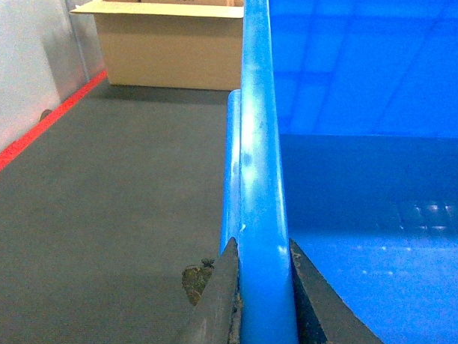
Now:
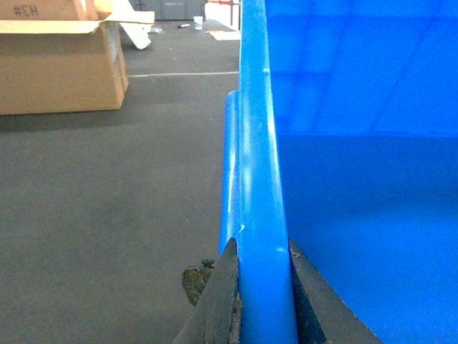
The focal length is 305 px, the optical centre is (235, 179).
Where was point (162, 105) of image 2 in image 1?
hidden
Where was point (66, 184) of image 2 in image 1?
[210, 151]
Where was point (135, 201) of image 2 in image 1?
hidden
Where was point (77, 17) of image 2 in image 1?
[225, 3]
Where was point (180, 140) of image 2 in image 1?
hidden
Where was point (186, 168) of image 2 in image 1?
hidden
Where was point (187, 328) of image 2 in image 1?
on the gripper
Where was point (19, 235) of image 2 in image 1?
[179, 188]
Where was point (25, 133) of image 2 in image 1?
[167, 104]
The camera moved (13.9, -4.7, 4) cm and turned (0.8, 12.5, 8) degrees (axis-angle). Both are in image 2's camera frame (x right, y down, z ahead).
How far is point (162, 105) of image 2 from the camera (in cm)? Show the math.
Match in image 1: hidden, so can't triangulate
Depth by eye ~ 102.4 cm
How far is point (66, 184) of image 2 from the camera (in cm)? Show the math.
Match in image 1: (210, 151)
Lens distortion: small
Corrected for the turn = (210, 151) rotated by (-0.8, -12.5, -8) degrees = (137, 163)
Parallax in x = 137 - 66 = 71 px
Pixels from centre = 137 - 235 = -98 px
Depth = (focal length * move right - pixels from centre * move ahead) / parallax = (305 * 13.9 - (-98) * 4) / 71 = (4239.5 - (-392)) / 71 = 4631.5 / 71 = 65.2 cm
